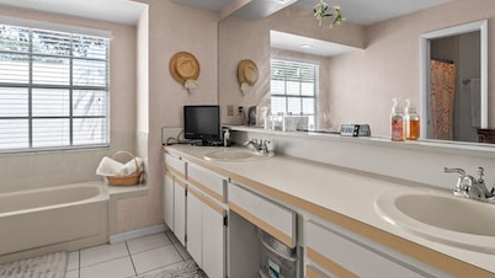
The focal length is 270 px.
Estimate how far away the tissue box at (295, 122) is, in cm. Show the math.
Edges: (282, 123), (308, 123)
Physical size ≈ 19.0 cm
Size in pixels = 308 - 282 = 26 px
Depth = focal length · physical size / size in pixels = 270 · 19.0 / 26 = 197.3 cm
